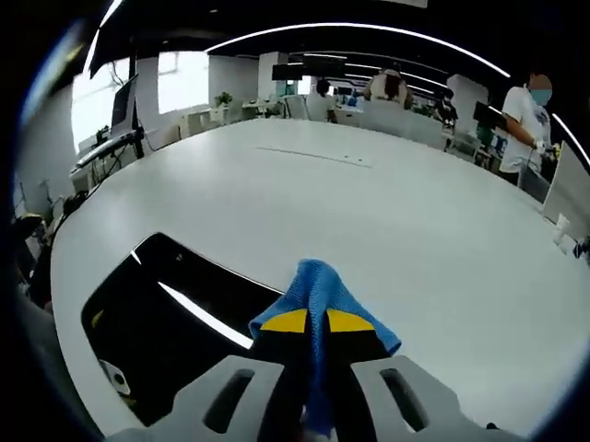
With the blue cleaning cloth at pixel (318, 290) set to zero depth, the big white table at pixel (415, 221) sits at 0.117 m.
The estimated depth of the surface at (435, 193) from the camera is 0.317 m.
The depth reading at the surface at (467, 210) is 0.276 m.
